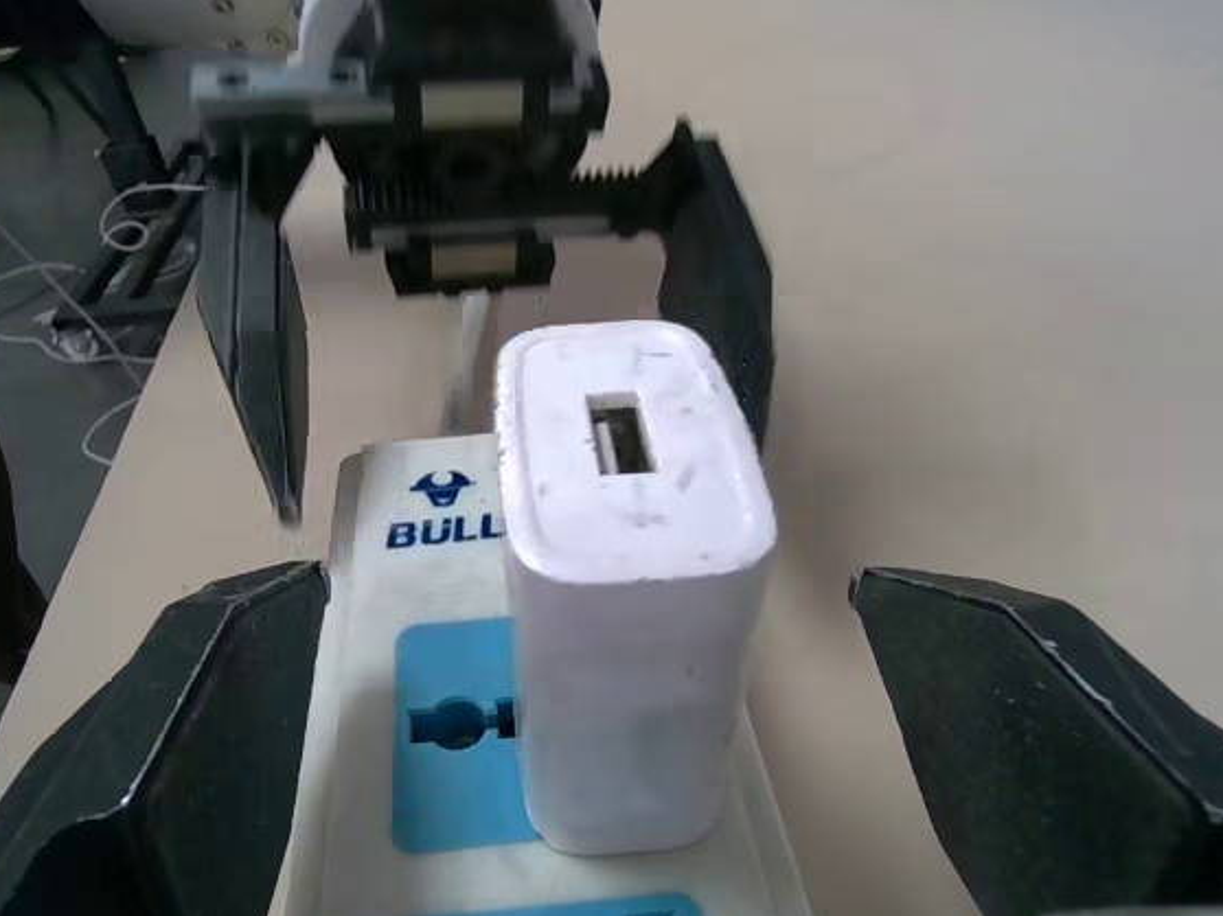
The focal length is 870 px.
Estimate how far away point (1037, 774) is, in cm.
7.2
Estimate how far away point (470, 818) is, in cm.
9.8
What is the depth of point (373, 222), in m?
0.159
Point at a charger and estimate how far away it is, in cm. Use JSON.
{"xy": [632, 575], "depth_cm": 7.2}
